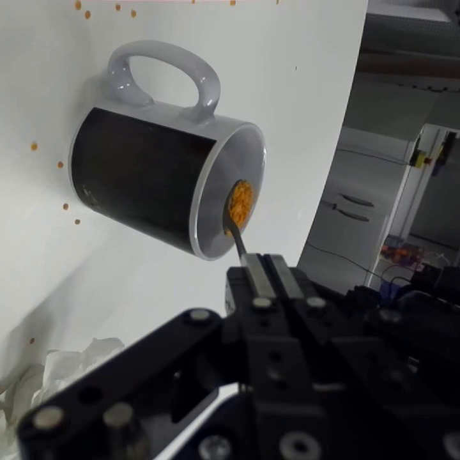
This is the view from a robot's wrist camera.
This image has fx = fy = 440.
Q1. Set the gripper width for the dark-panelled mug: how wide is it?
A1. approx. 12.2cm

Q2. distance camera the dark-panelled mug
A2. approx. 24.5cm

